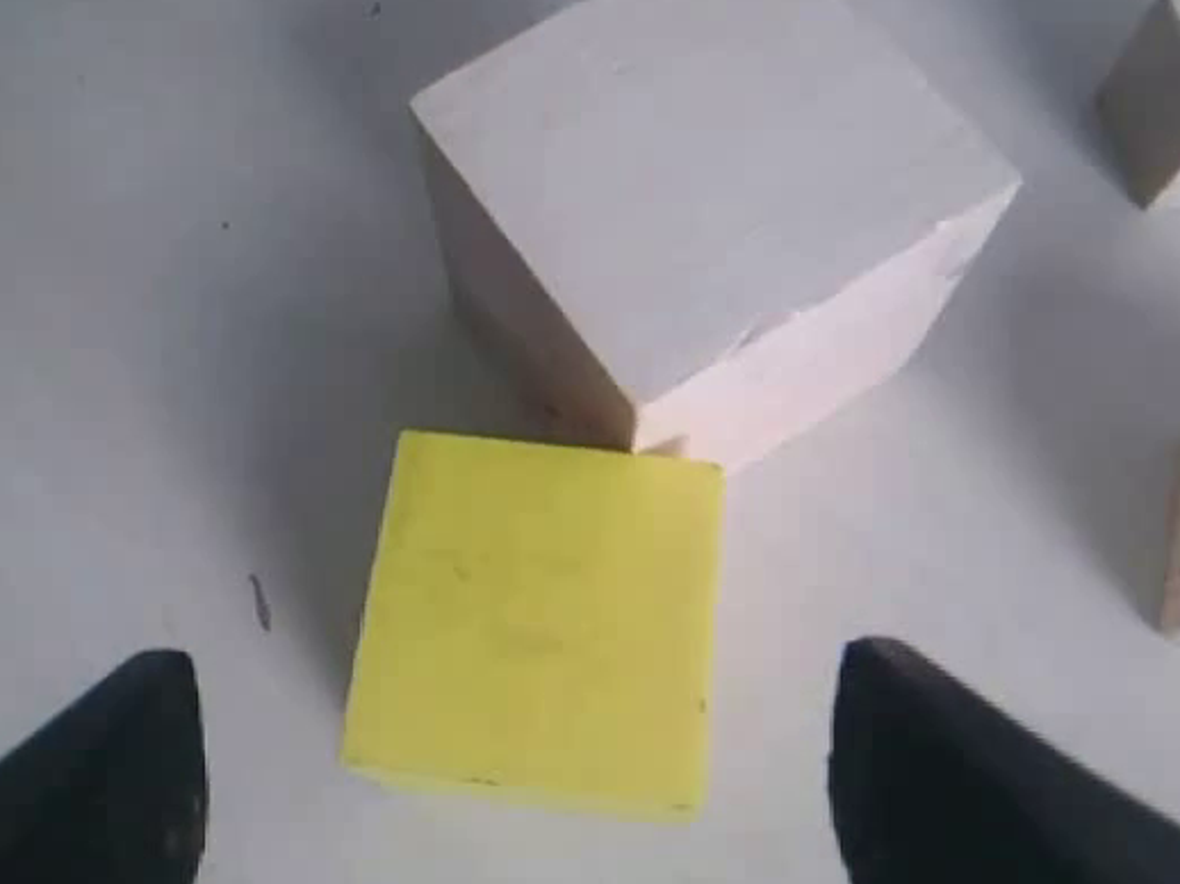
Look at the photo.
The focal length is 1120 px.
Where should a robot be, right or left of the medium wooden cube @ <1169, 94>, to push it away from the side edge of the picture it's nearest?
right
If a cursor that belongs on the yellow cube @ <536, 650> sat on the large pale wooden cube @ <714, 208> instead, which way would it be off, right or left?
right
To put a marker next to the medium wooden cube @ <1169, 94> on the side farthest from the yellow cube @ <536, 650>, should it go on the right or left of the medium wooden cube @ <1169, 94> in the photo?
right
